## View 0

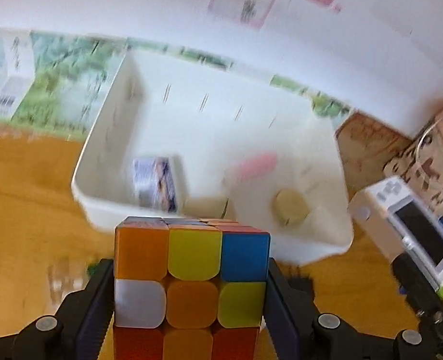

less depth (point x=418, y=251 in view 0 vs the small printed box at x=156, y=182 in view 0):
Point x=418, y=251 in view 0.
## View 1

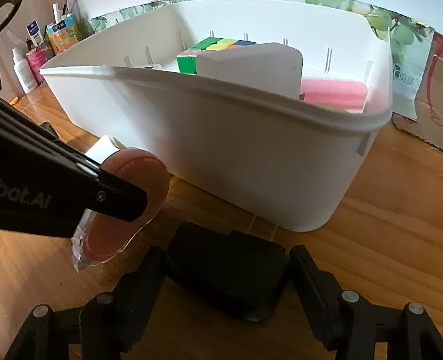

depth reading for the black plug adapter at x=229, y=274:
9.6cm.
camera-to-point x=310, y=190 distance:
9.4cm.
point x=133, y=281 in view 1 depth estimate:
8.3cm.
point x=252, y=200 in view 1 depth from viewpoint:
12.8cm.
